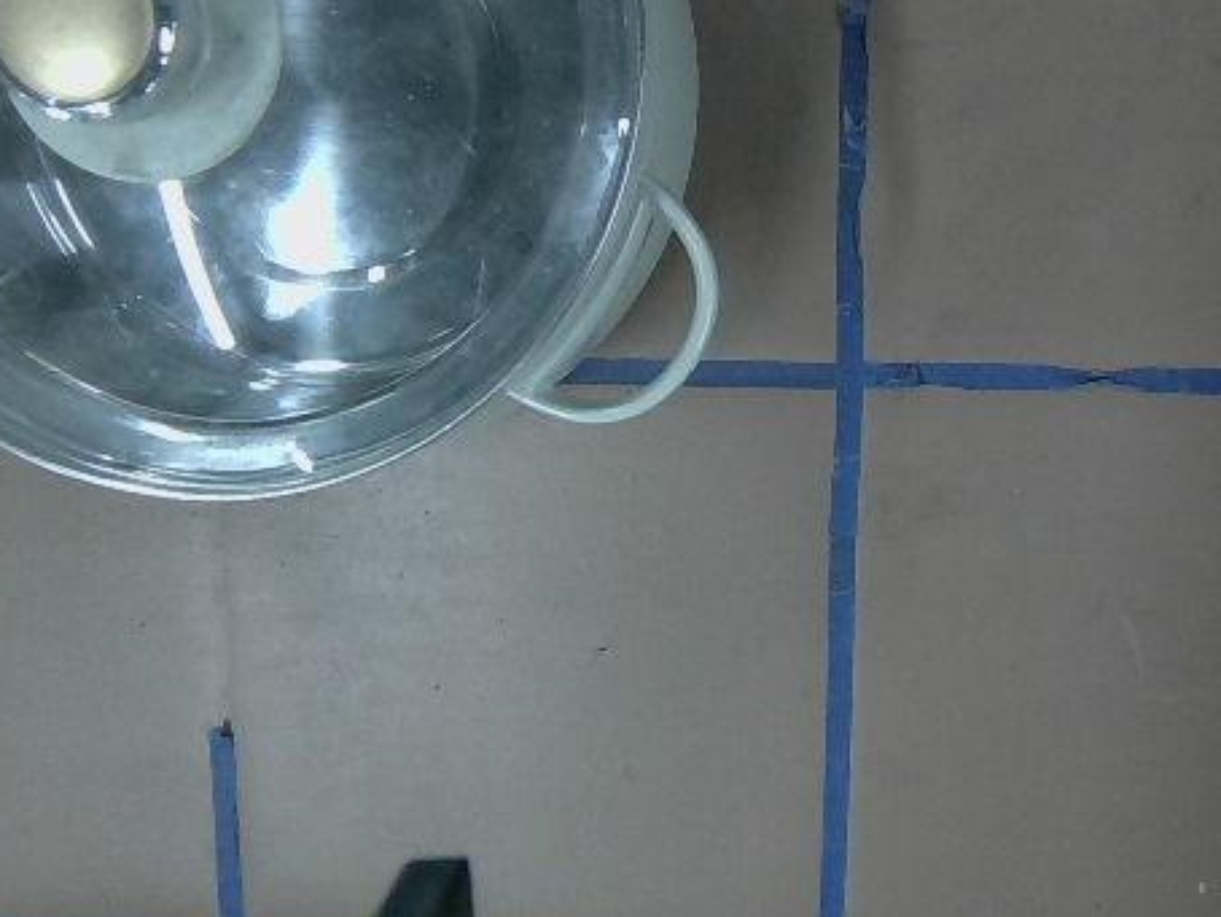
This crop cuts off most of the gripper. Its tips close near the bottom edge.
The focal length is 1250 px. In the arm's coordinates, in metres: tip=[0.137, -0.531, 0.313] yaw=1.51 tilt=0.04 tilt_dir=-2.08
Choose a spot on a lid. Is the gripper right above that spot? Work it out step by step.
Lid: pixel (267, 60)
Spot straight below the gripper: (820, 501)
Offset right in the image: about -0.129 m
Offset up in the image: about 0.133 m
Image right, in the arm's axes = (cos(yaw), sin(yaw)) = (cos(1.51), sin(1.51)) = (0.061, 0.998)
Image up, in the arm's axes = (-sin(yaw), cos(yaw)) = (-0.998, 0.061)
Move = offset right * image right + offset up * image up = -0.129 * (0.061, 0.998) + 0.133 * (-0.998, 0.061) = (-0.141, -0.121) m
New position = tip + move = (0.137, -0.531) + (-0.141, -0.121) = (-0.004, -0.652) m
Distance to move = sqrt((-0.141)^2 + (-0.121)^2) = 0.186 m
Lined up (within 0.02 m)? 0.186 >= 0.02, so no
